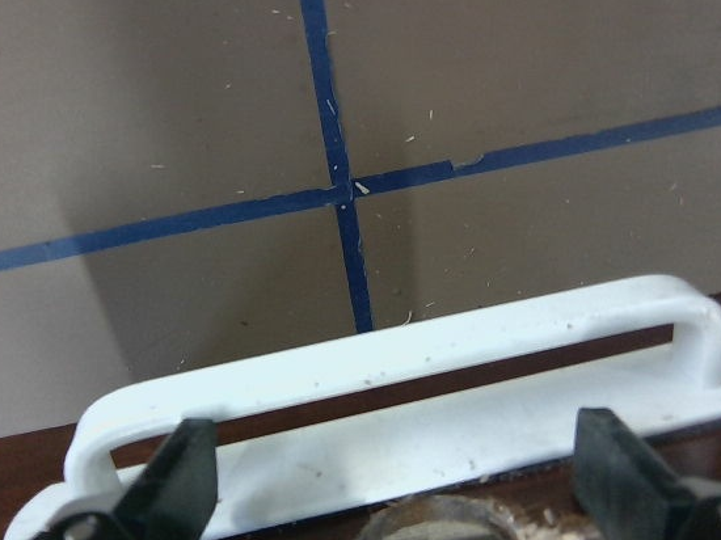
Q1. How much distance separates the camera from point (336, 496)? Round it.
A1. 16 cm

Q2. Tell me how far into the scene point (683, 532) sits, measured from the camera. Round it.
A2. 9 cm

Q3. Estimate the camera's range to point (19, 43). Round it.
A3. 24 cm

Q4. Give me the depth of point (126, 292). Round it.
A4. 30 cm

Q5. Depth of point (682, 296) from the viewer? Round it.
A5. 15 cm

